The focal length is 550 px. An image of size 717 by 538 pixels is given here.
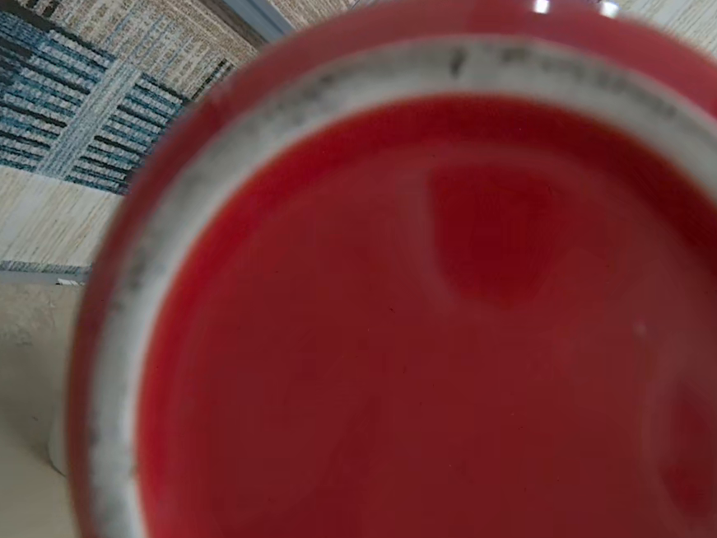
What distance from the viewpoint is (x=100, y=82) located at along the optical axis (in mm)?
619

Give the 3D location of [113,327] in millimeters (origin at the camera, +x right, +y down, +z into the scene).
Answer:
(-23, 6, 56)

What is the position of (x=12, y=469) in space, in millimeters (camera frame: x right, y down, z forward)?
(-275, 155, 484)

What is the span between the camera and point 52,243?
0.724m

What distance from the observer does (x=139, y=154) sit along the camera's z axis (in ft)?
2.362

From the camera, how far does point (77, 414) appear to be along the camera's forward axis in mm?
57

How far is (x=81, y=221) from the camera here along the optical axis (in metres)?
0.733

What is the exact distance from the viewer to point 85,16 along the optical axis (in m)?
0.558

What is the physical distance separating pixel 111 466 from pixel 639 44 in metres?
0.063

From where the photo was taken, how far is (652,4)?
0.664 metres

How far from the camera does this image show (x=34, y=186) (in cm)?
65.2

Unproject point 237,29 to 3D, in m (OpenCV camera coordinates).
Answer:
(-0.128, -0.248, 0.681)

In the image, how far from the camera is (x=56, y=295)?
694 mm
